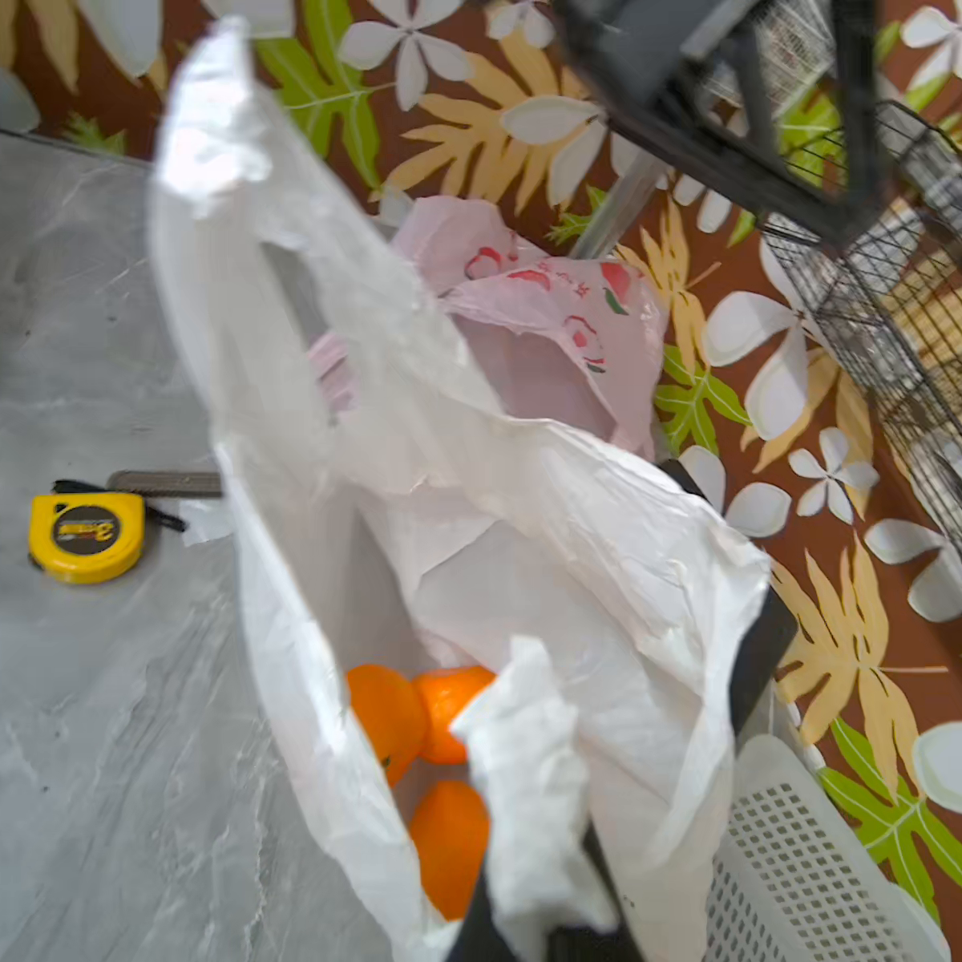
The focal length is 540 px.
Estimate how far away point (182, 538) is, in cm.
39.6
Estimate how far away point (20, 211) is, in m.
0.451
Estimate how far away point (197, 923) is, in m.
0.308
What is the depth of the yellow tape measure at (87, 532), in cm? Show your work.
Actual size ~ 5.6 cm
Edge pixels: (87, 493), (87, 583)
Size in pixels = 583 - 493 = 90 px
Distance from the camera = focal length * actual size / size in pixels = 540 * 5.6 / 90 = 33.6 cm
